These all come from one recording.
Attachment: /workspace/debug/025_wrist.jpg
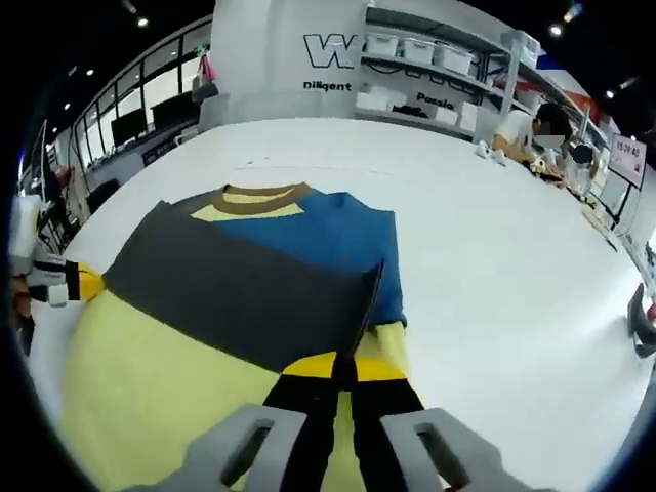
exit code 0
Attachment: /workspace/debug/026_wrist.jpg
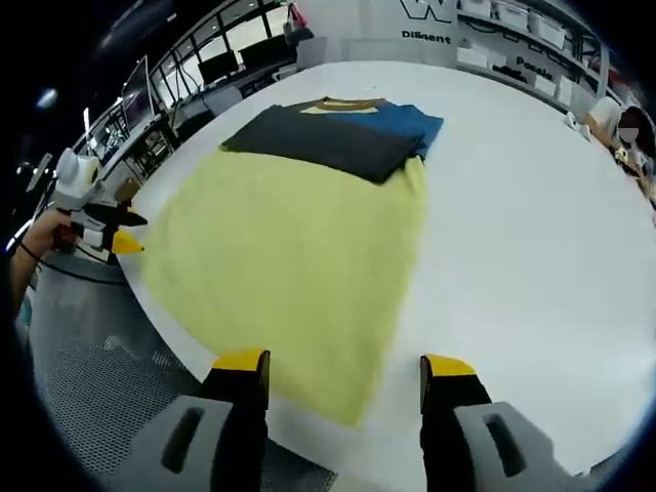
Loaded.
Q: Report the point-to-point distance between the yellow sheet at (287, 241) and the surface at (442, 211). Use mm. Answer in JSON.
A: {"result_mm": 134}
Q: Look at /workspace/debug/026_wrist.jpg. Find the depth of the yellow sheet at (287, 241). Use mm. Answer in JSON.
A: {"result_mm": 175}
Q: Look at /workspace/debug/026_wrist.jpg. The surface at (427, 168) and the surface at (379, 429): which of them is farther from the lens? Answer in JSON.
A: {"result": "surface at (427, 168)"}
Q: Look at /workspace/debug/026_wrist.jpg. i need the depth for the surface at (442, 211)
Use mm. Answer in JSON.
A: {"result_mm": 168}
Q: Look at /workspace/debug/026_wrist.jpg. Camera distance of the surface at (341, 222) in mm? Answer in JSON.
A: {"result_mm": 176}
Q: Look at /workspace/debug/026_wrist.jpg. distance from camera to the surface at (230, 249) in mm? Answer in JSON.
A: {"result_mm": 182}
